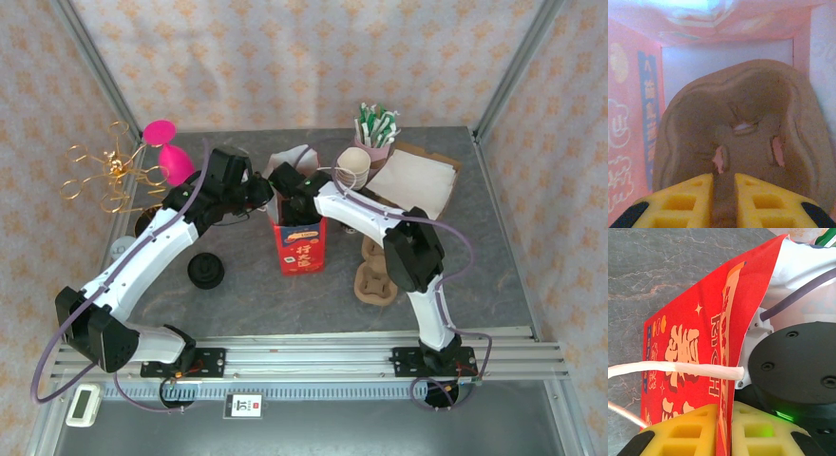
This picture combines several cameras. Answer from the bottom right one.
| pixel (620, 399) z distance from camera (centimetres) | 27.4 |
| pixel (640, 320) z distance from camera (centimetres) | 30.3 |
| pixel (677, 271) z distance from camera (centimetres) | 35.0 |
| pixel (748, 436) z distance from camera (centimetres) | 6.6 |
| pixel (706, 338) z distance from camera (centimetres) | 12.3 |
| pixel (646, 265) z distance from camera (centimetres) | 31.8 |
